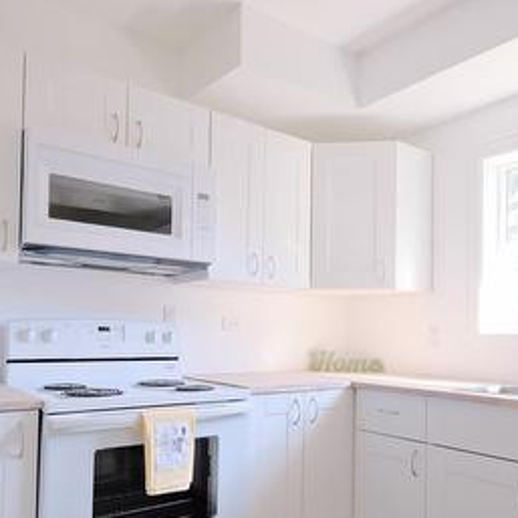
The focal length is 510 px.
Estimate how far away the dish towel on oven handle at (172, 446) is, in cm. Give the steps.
Edges: (168, 408), (172, 493)
True size ≈ 29.1 cm
Size in pixels = sqrt((172 - 168)^2 + (493 - 408)^2) = 85 px
Distance = focal length * true size / size in pixels = 510 * 29.1 / 85 = 174.6 cm
